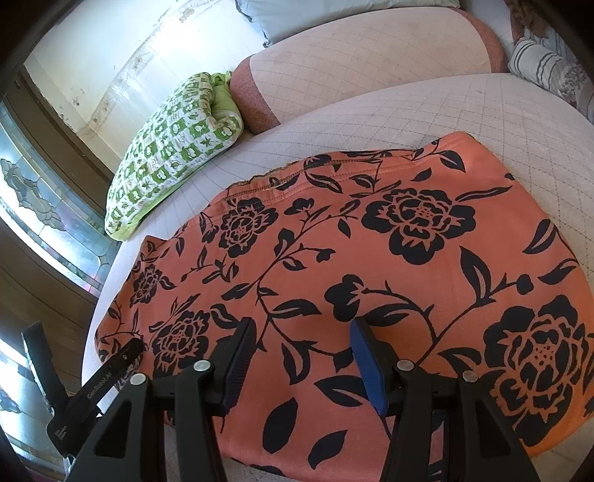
Question: distance camera the surface at (131,110)
a. 63.2 centimetres b. 129.5 centimetres c. 15.1 centimetres d. 30.9 centimetres
Answer: a

Question: Seen from the camera, which is farther off, the surface at (430,376) or the surface at (145,368)?
a. the surface at (430,376) b. the surface at (145,368)
Answer: b

Question: Figure out whether the surface at (371,164) or the surface at (249,205) is nearer the camera.
a. the surface at (371,164) b. the surface at (249,205)
Answer: a

